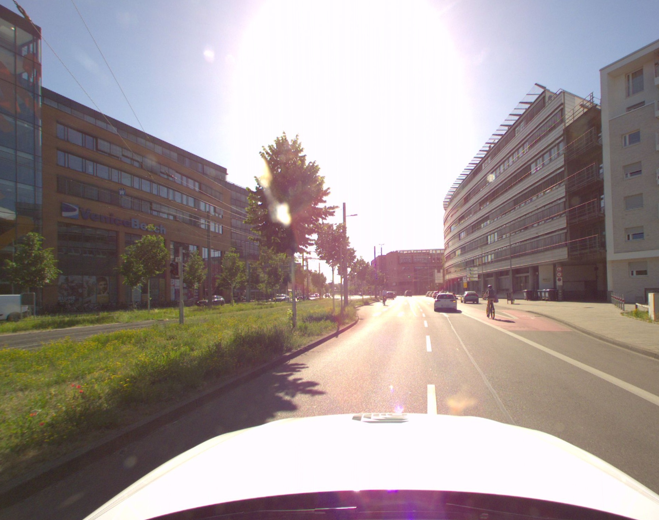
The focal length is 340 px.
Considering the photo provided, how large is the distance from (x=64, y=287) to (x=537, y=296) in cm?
5651

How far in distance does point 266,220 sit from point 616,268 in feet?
107

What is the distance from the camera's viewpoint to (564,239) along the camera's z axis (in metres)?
33.0

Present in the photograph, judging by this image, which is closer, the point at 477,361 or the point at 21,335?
the point at 477,361

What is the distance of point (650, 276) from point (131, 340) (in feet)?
118

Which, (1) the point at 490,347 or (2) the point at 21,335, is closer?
(1) the point at 490,347

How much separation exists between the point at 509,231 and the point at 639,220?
2009 centimetres

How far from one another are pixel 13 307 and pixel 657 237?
4910 centimetres

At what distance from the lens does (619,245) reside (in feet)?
88.5

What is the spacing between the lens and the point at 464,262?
67.5m

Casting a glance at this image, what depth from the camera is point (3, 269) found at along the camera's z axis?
3127 centimetres

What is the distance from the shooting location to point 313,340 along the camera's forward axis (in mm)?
9462

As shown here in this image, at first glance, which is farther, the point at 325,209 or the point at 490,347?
the point at 325,209

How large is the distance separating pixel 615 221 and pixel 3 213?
56.9 meters

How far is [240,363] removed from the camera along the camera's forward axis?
6.28m

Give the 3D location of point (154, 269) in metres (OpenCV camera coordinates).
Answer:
(-13.03, 0.81, 27.85)

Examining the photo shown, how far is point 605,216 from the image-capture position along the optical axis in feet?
95.8

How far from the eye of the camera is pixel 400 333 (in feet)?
36.6

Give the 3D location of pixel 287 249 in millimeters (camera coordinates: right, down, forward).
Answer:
(-1282, -294, 11286)

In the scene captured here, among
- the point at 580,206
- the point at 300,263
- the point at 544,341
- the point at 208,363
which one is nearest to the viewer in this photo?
the point at 208,363

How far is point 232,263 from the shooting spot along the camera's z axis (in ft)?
124

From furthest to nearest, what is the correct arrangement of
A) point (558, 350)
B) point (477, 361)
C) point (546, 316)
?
point (546, 316)
point (558, 350)
point (477, 361)

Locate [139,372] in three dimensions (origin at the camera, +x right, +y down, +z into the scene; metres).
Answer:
(-3.05, 1.84, 5.88)
